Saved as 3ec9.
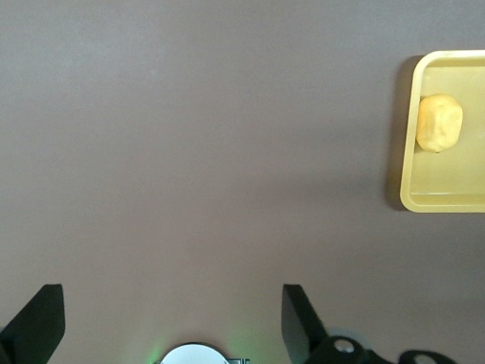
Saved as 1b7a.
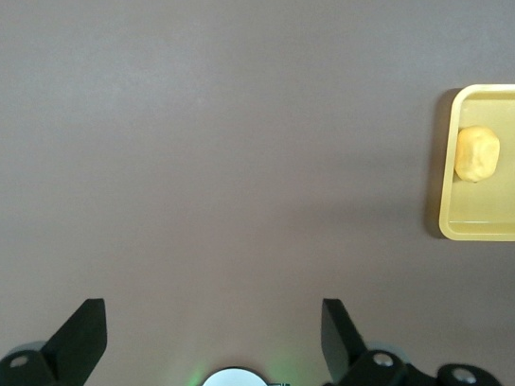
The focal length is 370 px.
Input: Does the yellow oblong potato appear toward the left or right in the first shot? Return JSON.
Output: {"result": "right"}
